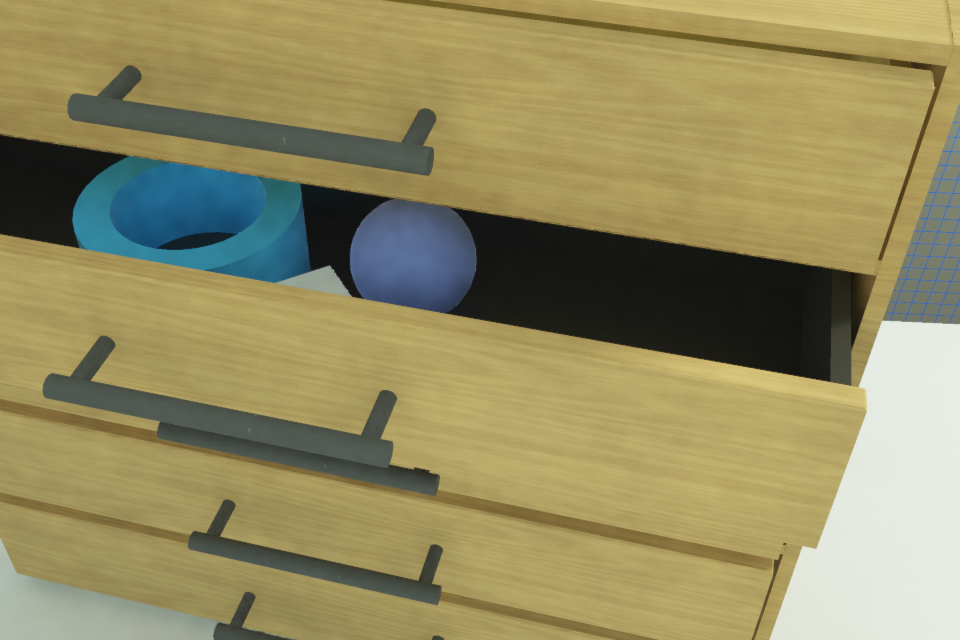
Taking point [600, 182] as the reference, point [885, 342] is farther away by 54.4 cm.
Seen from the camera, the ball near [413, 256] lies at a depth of 50.6 cm.
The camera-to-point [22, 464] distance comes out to 68.0 cm.
